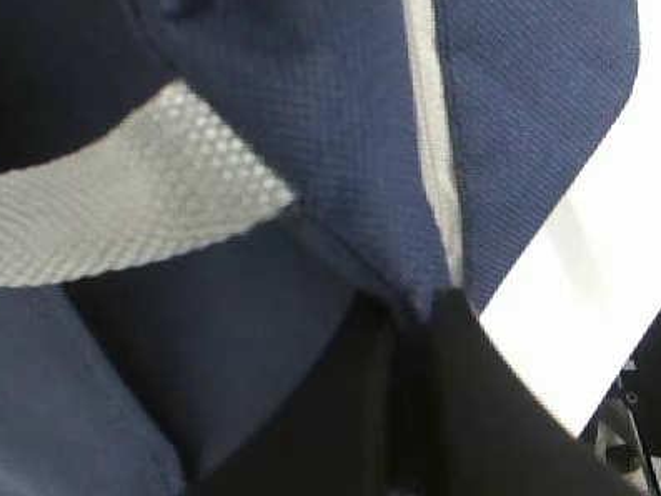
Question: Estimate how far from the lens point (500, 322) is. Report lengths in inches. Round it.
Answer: 17 inches.

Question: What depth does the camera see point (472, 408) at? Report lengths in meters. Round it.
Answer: 0.09 meters.

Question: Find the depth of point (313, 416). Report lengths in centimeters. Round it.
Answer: 9 centimeters.

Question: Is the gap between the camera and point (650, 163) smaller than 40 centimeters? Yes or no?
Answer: No.

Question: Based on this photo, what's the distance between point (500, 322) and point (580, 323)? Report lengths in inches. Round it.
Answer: 3 inches.

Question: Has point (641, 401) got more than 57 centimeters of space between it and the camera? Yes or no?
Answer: Yes.

